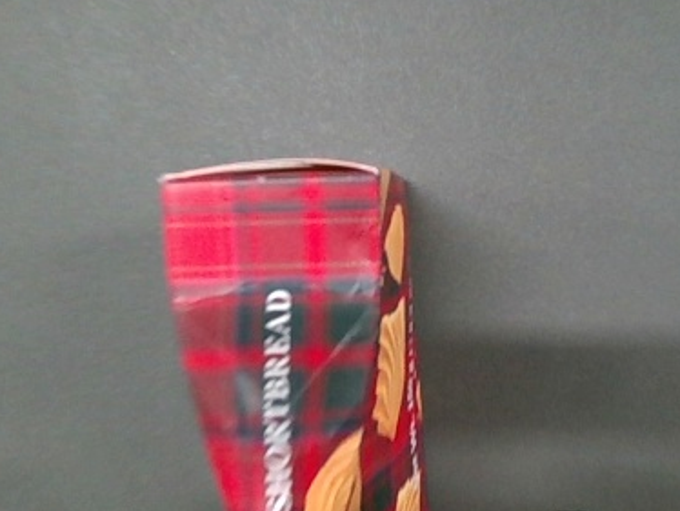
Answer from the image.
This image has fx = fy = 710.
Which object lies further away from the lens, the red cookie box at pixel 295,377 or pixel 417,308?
pixel 417,308
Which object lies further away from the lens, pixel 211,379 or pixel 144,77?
pixel 144,77
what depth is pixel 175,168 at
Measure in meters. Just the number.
0.234
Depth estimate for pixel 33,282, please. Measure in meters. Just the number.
0.241
